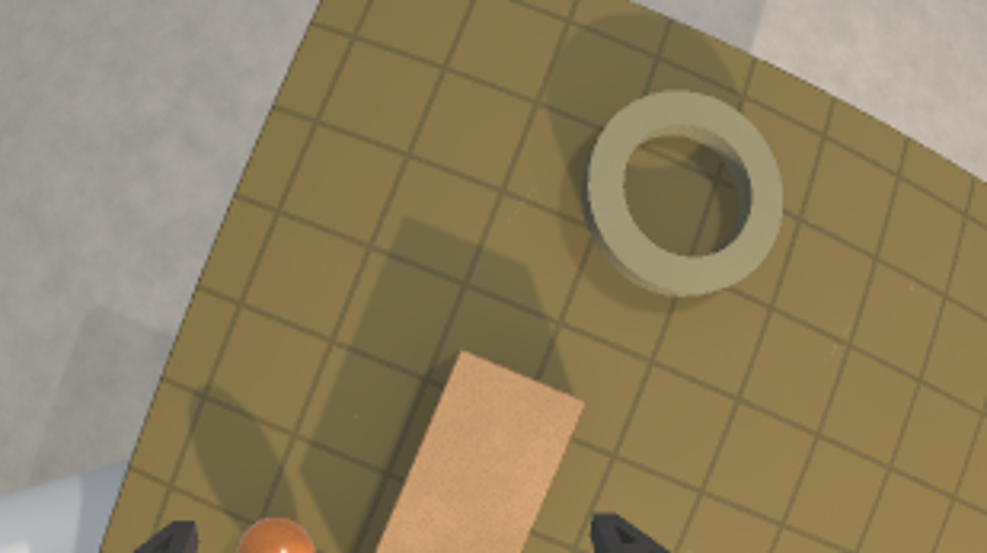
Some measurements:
offset from gripper axis to the roll of tape @ [745, 177] (inches; positive means right and down): [8, 0]
fingertip move to the spot at pixel [886, 155] (inches; positive means right and down and forward): [12, -1, 13]
the spot at pixel [576, 343] lateral offset from the gripper axis (inches; count right as positive): 4
the roll of tape @ [745, 177] distance from lens (inches): 17
Wrist-cam up/down from the gripper axis toward the spot at pixel [365, 94]: up
